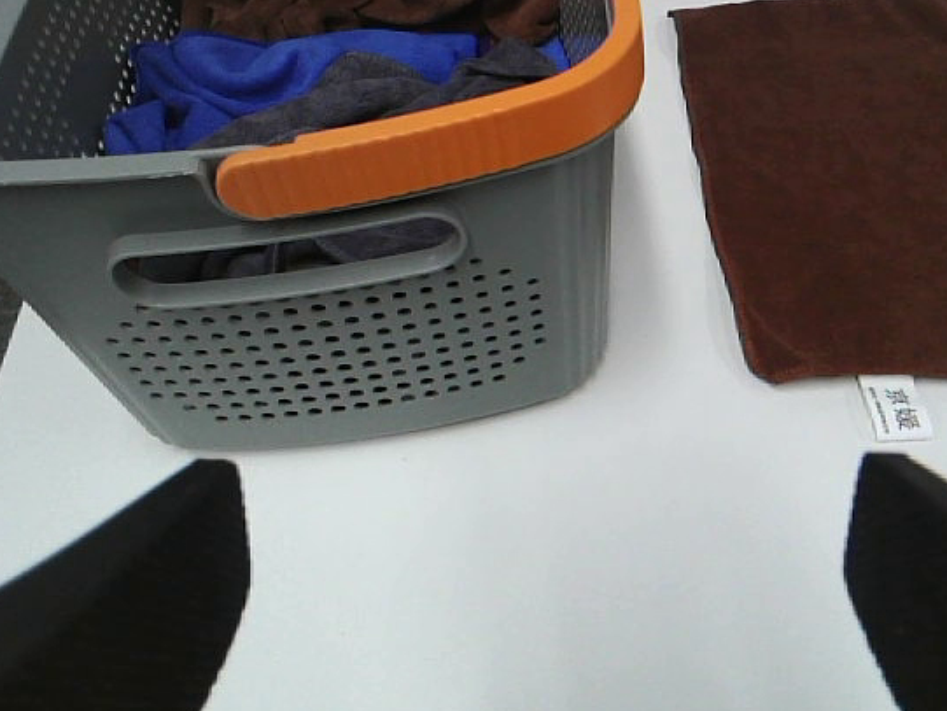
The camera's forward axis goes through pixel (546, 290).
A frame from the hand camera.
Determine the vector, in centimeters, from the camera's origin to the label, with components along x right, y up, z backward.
(16.3, -5.3, -40.9)
